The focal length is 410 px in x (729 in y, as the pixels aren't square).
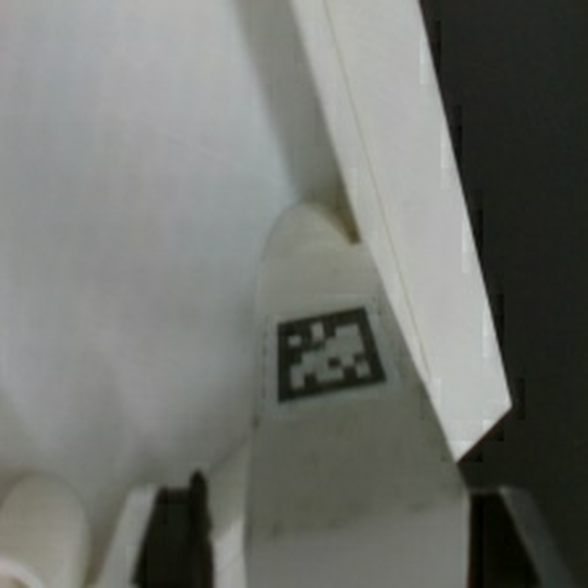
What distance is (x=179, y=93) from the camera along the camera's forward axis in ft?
0.43

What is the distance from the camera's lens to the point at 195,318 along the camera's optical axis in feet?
0.48

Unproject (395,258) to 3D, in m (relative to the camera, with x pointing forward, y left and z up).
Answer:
(0.119, -0.028, 0.005)

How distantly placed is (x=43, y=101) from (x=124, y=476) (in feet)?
0.26

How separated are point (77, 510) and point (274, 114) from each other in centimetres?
11.0

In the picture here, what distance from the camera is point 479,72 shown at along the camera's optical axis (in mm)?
137

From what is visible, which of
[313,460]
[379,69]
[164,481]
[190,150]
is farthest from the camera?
[164,481]

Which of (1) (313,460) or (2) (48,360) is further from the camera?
(2) (48,360)

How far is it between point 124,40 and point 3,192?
0.05 m

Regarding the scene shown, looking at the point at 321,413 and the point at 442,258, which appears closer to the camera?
the point at 321,413

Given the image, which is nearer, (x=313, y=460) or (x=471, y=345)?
(x=313, y=460)

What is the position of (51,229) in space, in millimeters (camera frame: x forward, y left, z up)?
(137, 81, 11)

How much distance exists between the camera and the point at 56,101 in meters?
0.13

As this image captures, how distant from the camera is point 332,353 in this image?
8.5cm

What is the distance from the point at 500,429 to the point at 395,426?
0.386 ft

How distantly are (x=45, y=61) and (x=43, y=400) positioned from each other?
6.7cm

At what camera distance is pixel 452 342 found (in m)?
0.13

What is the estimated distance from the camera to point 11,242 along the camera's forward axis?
137 millimetres

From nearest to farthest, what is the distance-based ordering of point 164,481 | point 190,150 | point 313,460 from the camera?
1. point 313,460
2. point 190,150
3. point 164,481

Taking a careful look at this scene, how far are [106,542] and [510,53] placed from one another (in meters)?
0.18

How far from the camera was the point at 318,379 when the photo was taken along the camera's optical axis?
0.08 metres

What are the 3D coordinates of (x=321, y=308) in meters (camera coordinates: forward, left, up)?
(0.097, -0.005, -0.003)

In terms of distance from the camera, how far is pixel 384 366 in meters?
0.08
